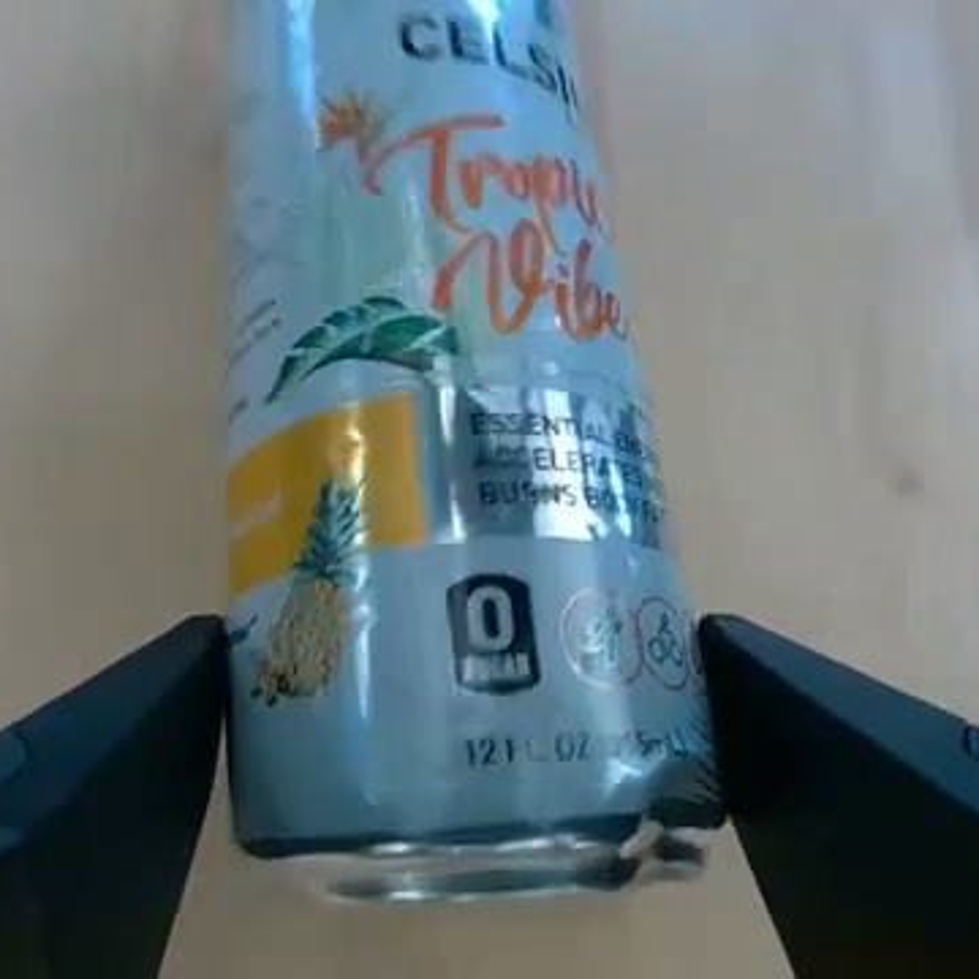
How far are the pincers' tips from the slim can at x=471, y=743? Answer in mm.
about 29mm
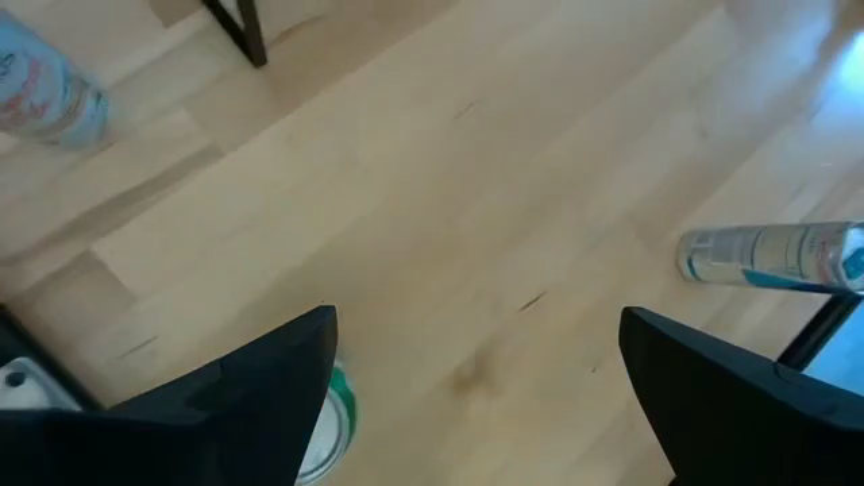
How far are the pincers' tips from the green Sprite can at x=338, y=417? Answer in mm.
about 144mm
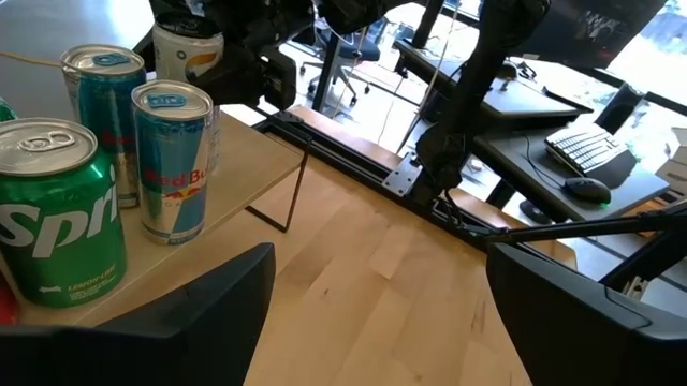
How far are the pincers' tips from the green can at x=60, y=220? Answer in mm.
about 191mm
